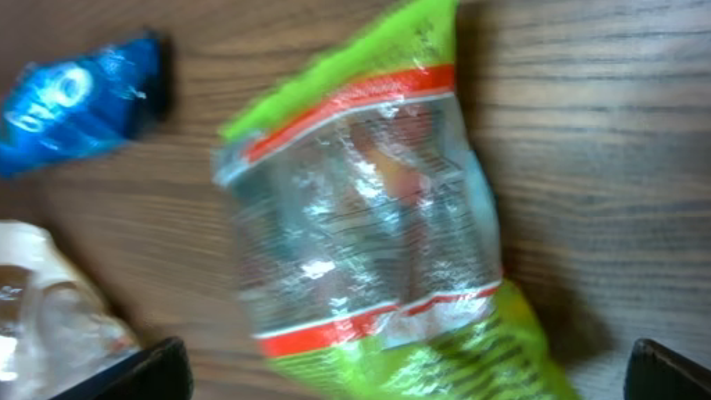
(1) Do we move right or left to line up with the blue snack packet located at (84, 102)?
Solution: Left.
